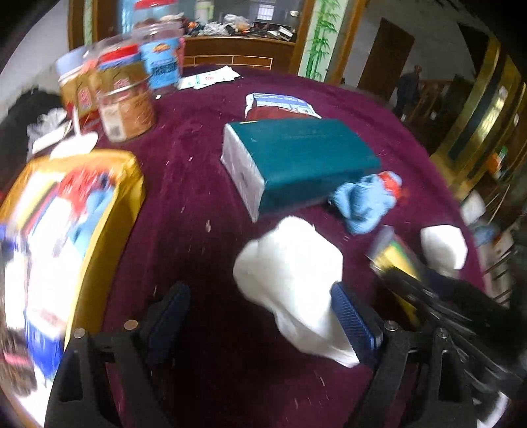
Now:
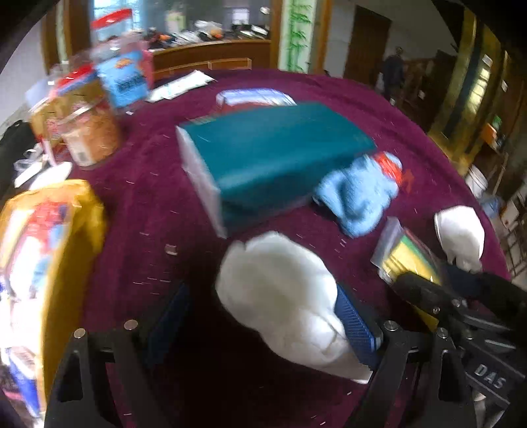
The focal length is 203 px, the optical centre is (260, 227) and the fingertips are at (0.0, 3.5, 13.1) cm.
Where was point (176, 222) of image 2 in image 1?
[212, 203]
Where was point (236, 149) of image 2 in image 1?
[277, 152]
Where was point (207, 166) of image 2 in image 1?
[254, 162]
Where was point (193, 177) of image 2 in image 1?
[228, 167]
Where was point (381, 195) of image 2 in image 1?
[381, 205]
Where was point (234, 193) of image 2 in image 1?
[275, 188]
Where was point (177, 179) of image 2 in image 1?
[212, 165]
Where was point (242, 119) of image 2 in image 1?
[280, 127]
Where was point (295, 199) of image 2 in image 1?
[315, 199]
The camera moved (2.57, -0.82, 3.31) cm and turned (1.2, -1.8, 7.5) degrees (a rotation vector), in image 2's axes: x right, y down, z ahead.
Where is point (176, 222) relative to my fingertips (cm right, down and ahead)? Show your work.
In image 1: (212, 203)
Lens distortion: too large to triangulate
Estimated depth ≈ 15.0 cm
Right of the camera ≈ -6.6 cm
Down from the camera ≈ -0.4 cm
From the fingertips = (right, down, depth) - fingertips = (-6.6, -0.4, 15.0) - (0.0, 3.5, 13.1) = (-6.6, -3.9, 1.9) cm
Would the fingertips close on that exact spot? no
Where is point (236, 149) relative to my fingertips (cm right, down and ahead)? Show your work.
In image 1: (277, 152)
Lens distortion: small
With the camera's turn undone = (277, 152) rotated by (-1.2, 1.8, -7.5) degrees = (274, 155)
Disparity in x = 274 - 236 = 38 px
Pixels from centre = 274 - 260 = 14 px
Depth = (focal length × move right - pixels from centre × move ahead) / disparity = (203 × 2.57 - 14 × 3.31) / 38 = (521.71 - 46.34) / 38 = 475.37 / 38 = 12.5 cm
Right of the camera ≈ -1.5 cm
Down from the camera ≈ -5.1 cm
From the fingertips = (right, down, depth) - fingertips = (-1.5, -5.1, 12.5) - (0.0, 3.5, 13.1) = (-1.5, -8.6, -0.6) cm
Would the fingertips close on that exact spot? no
